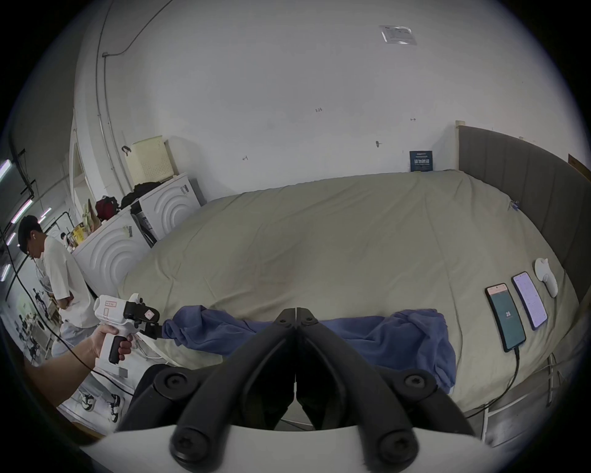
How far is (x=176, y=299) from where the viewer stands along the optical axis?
0.464 m

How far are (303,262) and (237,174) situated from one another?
118.7 cm

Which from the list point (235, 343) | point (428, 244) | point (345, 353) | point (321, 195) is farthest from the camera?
point (321, 195)

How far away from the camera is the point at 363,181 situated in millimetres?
892

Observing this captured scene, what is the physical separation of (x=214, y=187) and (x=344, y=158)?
1.182 metres

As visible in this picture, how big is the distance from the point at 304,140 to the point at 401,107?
700 mm

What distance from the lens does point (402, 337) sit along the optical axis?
0.658ft

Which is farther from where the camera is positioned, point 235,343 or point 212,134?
point 212,134

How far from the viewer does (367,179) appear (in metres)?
0.909

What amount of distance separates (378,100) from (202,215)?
1.414 metres

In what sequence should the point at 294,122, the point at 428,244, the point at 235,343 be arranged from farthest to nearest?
the point at 294,122 > the point at 428,244 > the point at 235,343

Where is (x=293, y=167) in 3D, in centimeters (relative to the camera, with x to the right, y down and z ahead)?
(-1.4, -50.6, 121.0)

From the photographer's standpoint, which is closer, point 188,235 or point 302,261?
point 302,261

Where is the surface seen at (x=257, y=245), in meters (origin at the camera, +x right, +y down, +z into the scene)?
(-0.135, 0.031, 0.605)

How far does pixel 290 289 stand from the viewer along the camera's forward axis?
410 millimetres

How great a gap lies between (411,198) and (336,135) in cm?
67.9

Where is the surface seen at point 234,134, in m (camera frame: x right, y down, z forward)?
(-0.480, -0.798, 1.158)

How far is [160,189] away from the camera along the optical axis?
1.081 metres

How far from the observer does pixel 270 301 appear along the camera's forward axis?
390mm

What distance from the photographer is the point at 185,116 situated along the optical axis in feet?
3.669

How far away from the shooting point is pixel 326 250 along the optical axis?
0.490m

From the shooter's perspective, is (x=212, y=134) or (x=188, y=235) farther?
(x=212, y=134)

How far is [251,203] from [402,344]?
994 millimetres
